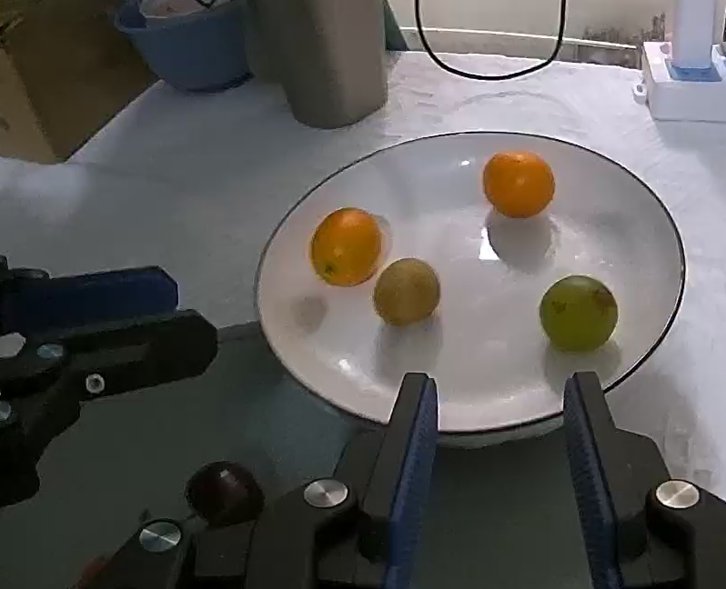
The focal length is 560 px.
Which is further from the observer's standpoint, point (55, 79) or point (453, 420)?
point (55, 79)

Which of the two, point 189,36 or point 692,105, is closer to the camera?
point 692,105

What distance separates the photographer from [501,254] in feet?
0.819

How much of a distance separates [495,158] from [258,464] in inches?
6.88

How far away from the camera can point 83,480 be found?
0.224m

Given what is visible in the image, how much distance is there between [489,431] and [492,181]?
135 millimetres

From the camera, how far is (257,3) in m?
0.319

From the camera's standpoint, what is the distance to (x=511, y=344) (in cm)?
21.5

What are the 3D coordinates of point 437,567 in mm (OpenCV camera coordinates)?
(20, 91, 170)

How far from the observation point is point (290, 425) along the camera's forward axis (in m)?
0.222

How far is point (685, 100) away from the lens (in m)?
0.286

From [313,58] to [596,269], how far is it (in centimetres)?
22.0

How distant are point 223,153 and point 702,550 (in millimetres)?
375

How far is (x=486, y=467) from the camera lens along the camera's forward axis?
0.189 metres

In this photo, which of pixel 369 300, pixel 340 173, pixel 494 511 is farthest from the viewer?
pixel 340 173

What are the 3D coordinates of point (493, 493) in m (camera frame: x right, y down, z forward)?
(0.042, 0.070, 0.182)

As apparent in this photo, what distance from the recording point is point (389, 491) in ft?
0.280

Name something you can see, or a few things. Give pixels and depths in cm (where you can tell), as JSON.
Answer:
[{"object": "power strip", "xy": [717, 84], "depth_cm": 27.3}, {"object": "brownish kiwi", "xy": [408, 291], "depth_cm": 22.0}, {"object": "white plate", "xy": [626, 203], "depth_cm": 22.9}, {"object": "cardboard box", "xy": [25, 84]}, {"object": "green fruit", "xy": [579, 312], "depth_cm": 18.8}]
